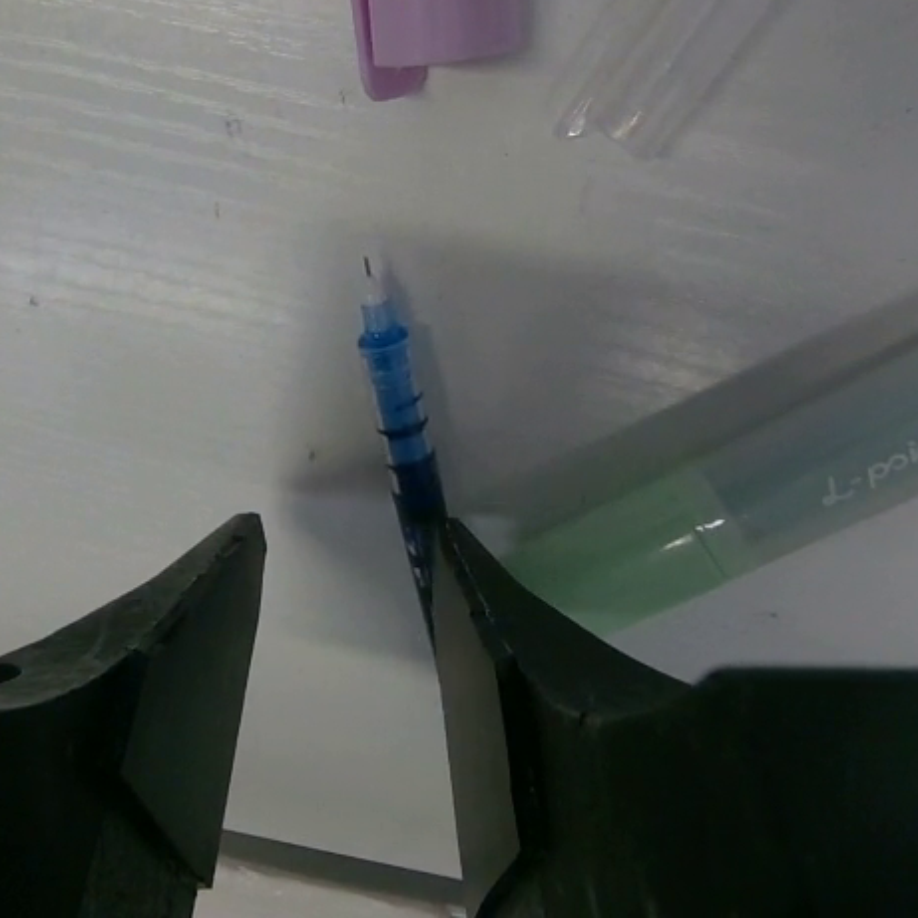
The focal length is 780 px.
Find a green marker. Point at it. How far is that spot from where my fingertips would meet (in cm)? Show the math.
Where the fingertips would meet: at (343, 535), depth: about 14.9 cm
Green marker: at (899, 431), depth: about 12.3 cm
Ahead = object depth - fingertip depth = 12.3 - 14.9 = -2.6 cm
Right of the fingertips: about 9.0 cm
Down from the fingertips: about -2.0 cm
Total distance = sqrt(ahead^2 + right^2 + down^2) = sqrt((-2.6)^2 + 9.0^2 + (-2.0)^2) = 9.6 cm
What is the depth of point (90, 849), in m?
0.066
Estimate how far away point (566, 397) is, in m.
0.141
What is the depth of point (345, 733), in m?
0.197
